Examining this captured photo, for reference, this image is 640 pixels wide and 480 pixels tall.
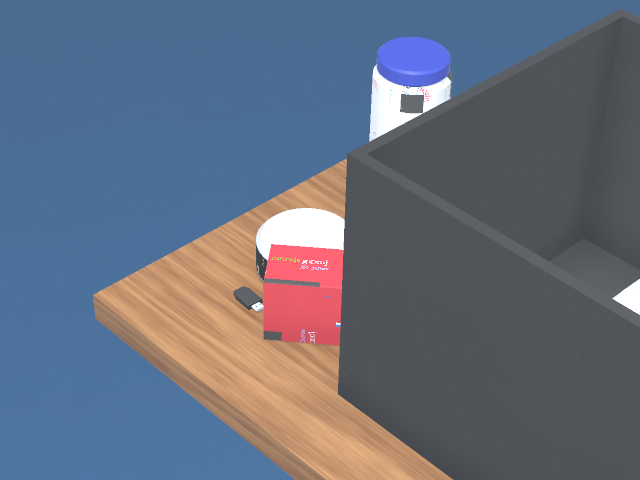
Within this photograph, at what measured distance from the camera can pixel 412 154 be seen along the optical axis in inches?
36.52

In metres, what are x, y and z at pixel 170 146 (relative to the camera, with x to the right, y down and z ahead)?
(-0.310, -0.194, 2.805)

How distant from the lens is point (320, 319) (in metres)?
1.051

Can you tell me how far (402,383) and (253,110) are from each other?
79.29 inches

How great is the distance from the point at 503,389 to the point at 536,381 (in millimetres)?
34

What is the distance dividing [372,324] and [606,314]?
0.219m

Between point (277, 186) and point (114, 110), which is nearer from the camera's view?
point (277, 186)

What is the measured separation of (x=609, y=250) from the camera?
1.162 metres

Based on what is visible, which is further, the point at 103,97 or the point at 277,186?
the point at 103,97

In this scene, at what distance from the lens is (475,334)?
870 mm

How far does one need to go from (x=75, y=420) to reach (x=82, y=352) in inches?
6.36

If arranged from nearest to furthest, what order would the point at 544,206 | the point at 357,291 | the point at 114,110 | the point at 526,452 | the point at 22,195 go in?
1. the point at 526,452
2. the point at 357,291
3. the point at 544,206
4. the point at 22,195
5. the point at 114,110

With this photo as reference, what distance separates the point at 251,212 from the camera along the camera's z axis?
1.204 meters

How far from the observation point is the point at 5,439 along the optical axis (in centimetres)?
214.2

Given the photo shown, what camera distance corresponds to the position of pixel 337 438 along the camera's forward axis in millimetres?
987

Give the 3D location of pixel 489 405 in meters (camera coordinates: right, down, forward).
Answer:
(0.112, 0.109, 0.890)

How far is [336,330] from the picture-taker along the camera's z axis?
105.7cm
